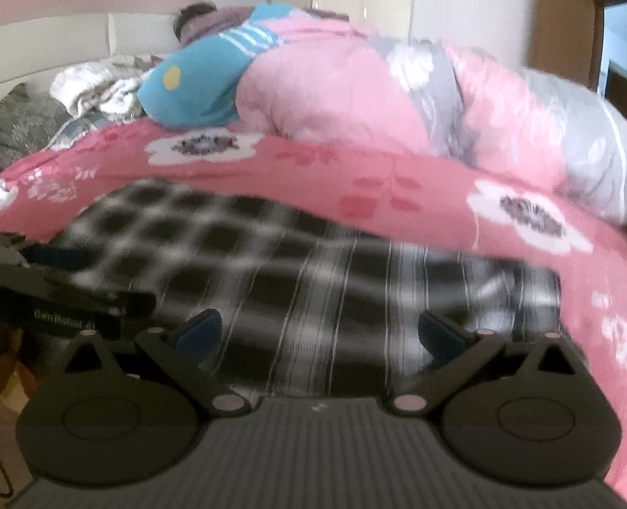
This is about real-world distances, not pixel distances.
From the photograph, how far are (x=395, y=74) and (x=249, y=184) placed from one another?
347 mm

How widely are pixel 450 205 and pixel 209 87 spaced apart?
0.514m

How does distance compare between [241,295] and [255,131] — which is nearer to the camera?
[241,295]

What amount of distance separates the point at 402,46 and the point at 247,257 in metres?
0.542

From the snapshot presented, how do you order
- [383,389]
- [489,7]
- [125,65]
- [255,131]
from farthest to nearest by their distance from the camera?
[489,7] > [125,65] > [255,131] > [383,389]

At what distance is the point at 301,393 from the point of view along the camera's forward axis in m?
0.152

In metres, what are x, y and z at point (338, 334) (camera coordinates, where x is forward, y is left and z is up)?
(0.183, -0.015, -0.049)

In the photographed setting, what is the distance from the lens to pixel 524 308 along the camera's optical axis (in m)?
0.177

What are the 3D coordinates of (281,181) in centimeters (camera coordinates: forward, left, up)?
(43.1, 4.5, 10.4)

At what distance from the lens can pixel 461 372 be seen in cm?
6.4

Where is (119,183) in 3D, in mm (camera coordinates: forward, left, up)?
(382, 285, 101)

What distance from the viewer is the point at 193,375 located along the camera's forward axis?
2.54 inches

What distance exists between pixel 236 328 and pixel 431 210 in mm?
319

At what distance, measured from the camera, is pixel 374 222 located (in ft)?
1.167

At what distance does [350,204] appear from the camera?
1.268ft

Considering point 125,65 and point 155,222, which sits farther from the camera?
point 125,65

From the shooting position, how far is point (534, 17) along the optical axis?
54.63 inches

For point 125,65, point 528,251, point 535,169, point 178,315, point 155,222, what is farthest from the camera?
point 125,65

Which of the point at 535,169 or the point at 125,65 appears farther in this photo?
the point at 125,65

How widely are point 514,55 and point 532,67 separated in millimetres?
235

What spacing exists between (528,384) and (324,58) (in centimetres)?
59.9

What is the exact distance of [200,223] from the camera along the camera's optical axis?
0.905 feet

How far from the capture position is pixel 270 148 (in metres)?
0.554
